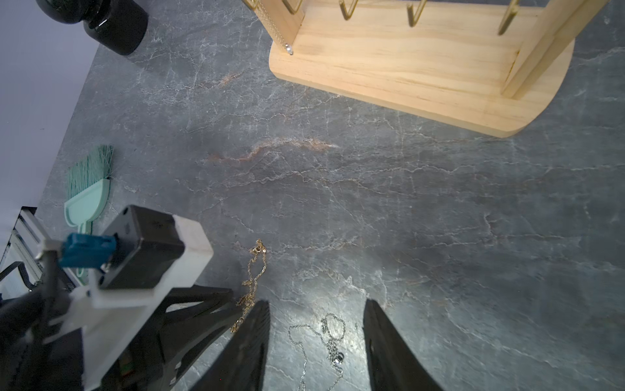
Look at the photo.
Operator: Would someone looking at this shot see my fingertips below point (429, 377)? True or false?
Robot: False
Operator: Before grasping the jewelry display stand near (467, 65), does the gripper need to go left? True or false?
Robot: False
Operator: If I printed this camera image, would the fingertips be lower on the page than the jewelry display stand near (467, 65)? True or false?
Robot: True
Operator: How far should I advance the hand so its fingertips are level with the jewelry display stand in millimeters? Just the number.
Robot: 131
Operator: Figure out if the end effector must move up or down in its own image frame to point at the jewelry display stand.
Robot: up
